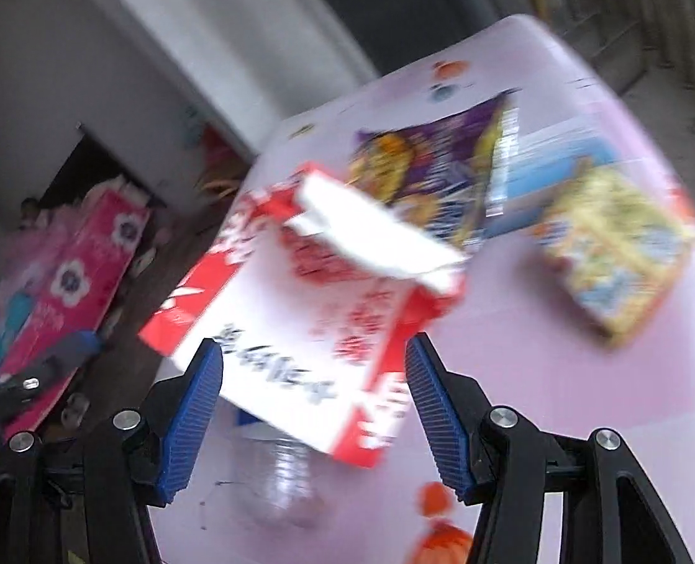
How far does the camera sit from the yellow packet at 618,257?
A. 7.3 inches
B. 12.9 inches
A
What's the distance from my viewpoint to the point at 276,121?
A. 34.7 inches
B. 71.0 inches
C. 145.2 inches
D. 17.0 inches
A
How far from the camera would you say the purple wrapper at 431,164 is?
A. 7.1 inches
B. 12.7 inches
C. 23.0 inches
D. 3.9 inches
B
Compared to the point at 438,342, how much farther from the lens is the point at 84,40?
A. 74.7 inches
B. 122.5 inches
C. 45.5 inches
C
